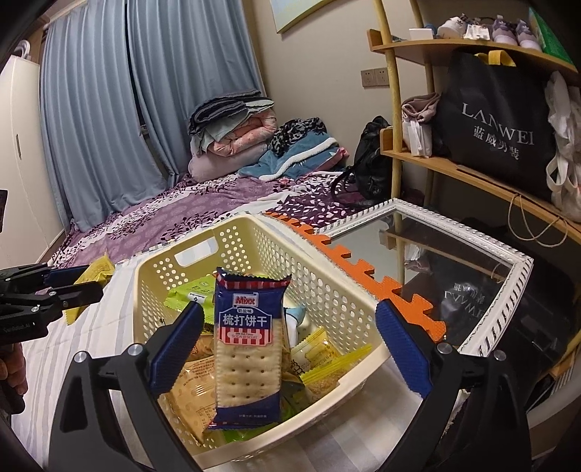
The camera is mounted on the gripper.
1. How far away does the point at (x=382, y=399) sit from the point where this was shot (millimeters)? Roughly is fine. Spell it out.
one hundred sixty-four millimetres
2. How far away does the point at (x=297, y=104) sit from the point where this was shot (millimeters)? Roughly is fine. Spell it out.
one thousand three hundred fourteen millimetres
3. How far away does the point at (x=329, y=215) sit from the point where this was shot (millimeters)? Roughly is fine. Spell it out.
seven hundred thirty-nine millimetres
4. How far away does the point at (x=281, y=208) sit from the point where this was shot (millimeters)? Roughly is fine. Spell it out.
eight hundred thirty-four millimetres
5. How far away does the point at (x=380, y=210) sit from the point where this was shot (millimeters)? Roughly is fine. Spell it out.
five hundred twenty-eight millimetres
